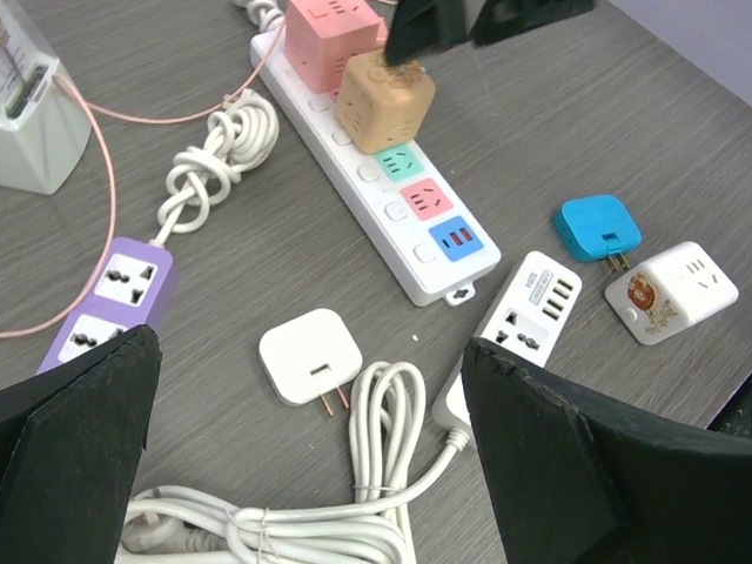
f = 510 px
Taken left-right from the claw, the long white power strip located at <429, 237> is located 89 millimeters right.
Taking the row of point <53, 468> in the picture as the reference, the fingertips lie above it.
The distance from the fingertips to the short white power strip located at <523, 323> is 272 millimeters.
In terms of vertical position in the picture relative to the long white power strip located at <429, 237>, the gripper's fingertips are further down.
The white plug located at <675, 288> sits 348 millimeters from the gripper's fingertips.
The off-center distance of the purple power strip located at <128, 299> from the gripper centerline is 127 millimeters left.
